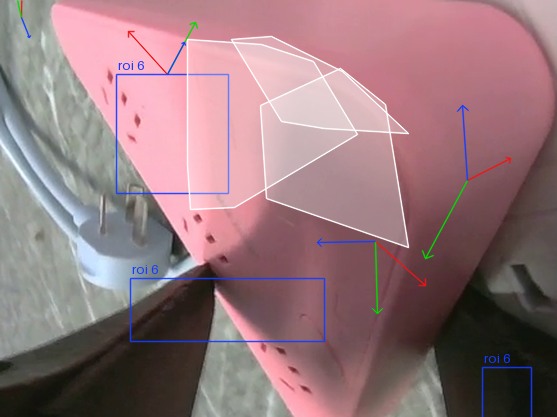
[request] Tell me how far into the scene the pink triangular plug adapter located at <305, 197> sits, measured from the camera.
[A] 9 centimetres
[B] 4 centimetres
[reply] A
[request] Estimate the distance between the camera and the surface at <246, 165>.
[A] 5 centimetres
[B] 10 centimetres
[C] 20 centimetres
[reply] B
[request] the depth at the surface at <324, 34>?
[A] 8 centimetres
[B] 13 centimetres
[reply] A
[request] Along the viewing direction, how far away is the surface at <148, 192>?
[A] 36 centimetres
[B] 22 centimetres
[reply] B
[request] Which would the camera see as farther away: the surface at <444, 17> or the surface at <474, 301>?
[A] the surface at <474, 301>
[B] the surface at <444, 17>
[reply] A
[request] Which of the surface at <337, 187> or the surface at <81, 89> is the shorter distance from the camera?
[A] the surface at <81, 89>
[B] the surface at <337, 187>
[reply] B
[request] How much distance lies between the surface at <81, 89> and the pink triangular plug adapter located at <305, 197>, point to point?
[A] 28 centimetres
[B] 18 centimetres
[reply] B
